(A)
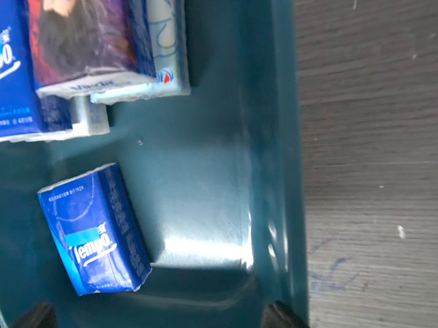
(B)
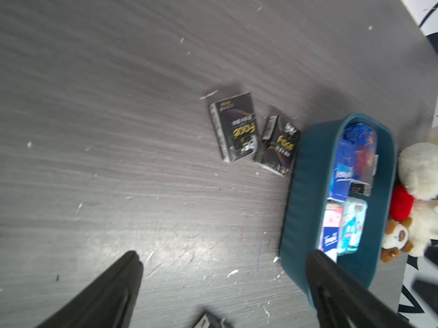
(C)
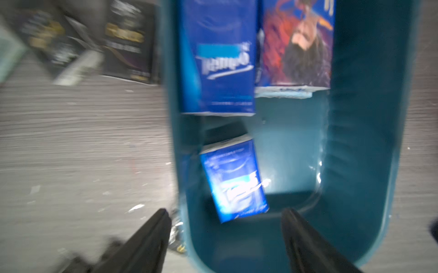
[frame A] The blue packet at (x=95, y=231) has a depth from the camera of 13.9 centimeters.
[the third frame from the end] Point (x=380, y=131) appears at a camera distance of 14.3 centimeters.
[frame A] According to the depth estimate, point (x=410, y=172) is 14.5 centimeters from the camera.
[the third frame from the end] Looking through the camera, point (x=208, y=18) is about 14.0 centimeters away.
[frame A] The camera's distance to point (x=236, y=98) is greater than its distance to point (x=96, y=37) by 5.8 centimeters.
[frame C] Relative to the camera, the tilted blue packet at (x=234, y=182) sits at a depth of 14.0 centimeters.
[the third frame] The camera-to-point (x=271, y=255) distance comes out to 14.1 centimeters.
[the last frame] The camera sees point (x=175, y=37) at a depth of 9.5 centimeters.
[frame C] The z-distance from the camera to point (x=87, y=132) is 16.6 centimeters.
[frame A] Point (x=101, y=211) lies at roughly 13.7 centimeters from the camera.
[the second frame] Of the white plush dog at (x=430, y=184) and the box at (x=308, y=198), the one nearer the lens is the box.
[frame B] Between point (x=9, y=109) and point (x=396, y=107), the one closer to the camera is point (x=9, y=109).
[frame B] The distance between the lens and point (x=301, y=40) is 25.9 centimeters.
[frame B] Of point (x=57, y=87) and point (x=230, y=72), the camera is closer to point (x=57, y=87).
